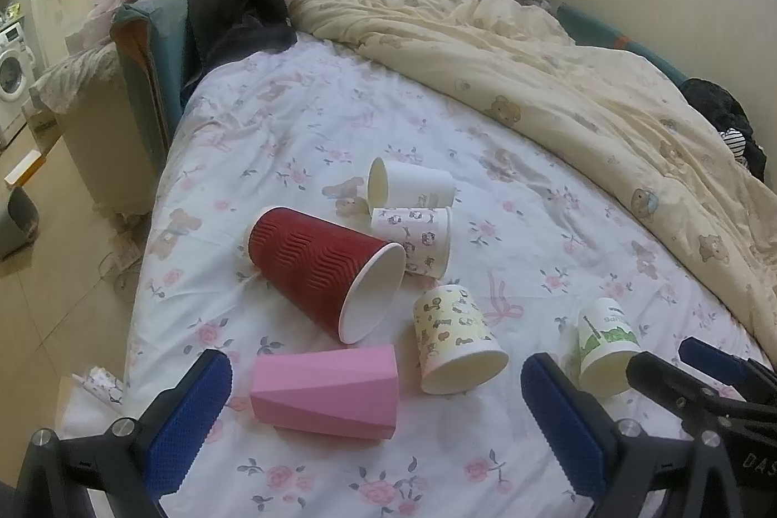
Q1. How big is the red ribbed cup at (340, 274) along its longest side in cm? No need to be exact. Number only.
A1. 13

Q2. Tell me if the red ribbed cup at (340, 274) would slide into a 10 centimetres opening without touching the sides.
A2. Yes

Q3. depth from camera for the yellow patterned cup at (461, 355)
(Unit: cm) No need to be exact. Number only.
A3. 22

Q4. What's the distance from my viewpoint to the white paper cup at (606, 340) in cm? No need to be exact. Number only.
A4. 25

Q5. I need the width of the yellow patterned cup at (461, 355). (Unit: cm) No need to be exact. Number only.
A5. 6

